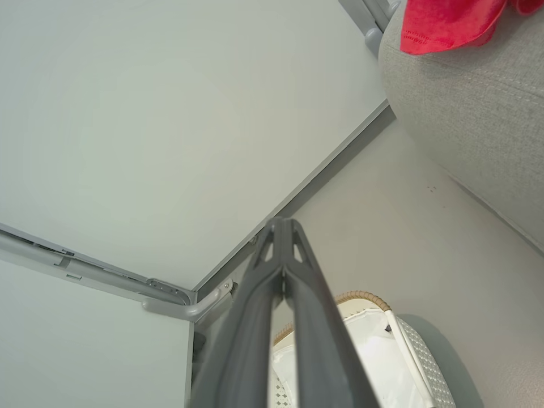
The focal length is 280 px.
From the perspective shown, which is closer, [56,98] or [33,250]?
[56,98]

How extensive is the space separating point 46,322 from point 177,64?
2.165 feet

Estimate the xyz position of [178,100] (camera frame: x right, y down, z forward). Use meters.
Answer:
(-0.212, -0.236, 0.631)

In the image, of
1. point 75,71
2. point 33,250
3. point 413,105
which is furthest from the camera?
point 33,250

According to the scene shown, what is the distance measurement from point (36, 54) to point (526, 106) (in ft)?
2.512

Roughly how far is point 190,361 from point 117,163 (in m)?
0.599

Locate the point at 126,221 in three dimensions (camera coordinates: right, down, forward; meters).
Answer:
(-0.419, 0.052, 0.805)

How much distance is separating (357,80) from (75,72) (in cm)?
61.8

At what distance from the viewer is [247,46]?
1.933 ft

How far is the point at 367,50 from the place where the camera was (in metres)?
0.626

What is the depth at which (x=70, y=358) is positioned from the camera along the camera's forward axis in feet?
2.035

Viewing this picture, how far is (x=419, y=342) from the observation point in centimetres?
37.7

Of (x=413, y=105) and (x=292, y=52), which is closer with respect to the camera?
(x=413, y=105)

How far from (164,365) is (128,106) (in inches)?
26.62

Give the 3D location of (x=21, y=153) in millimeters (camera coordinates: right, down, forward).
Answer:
(-588, -118, 639)

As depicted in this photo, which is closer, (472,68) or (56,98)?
(472,68)

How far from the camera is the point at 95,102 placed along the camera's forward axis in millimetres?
604

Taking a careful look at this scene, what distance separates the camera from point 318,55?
61.7 centimetres

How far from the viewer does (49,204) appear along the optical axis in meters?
0.731

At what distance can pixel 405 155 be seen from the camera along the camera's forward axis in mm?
666

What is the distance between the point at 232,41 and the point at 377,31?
31.3 cm

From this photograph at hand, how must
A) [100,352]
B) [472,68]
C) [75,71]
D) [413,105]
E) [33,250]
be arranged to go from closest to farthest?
[472,68]
[413,105]
[75,71]
[100,352]
[33,250]

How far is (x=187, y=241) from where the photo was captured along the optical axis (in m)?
0.881
